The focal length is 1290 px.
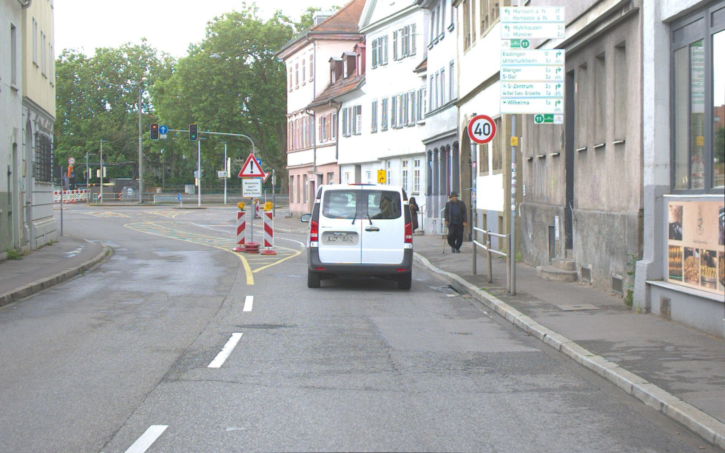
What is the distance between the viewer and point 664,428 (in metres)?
9.28

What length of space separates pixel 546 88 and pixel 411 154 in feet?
133

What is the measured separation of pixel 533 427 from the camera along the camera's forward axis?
9.16 m

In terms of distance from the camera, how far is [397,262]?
21990 millimetres

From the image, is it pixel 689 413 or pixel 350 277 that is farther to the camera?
pixel 350 277

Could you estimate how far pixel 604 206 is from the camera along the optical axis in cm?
2109

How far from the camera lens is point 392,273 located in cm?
2190

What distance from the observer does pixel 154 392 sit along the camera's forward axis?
1060 centimetres

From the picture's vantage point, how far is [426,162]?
59357 millimetres

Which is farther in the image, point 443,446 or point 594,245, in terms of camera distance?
point 594,245

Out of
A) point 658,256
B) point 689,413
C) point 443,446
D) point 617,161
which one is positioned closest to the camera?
point 443,446

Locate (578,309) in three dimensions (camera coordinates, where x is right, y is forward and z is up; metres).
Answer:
(3.06, 18.09, -1.21)

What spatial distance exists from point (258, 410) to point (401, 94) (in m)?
53.2

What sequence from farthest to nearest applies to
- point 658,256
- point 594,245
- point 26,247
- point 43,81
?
point 43,81
point 26,247
point 594,245
point 658,256

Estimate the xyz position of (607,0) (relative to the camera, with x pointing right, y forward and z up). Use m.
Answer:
(3.68, 19.25, 3.27)

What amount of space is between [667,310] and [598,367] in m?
4.18

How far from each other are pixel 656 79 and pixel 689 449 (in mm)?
9232

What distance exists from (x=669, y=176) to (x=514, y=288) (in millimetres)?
6847

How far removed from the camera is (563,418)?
31.9ft

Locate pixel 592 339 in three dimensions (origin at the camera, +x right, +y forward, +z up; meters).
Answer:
(2.59, 14.40, -1.30)

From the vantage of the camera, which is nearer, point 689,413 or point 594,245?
point 689,413

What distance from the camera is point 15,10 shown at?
106 feet

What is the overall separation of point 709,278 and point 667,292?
1275mm
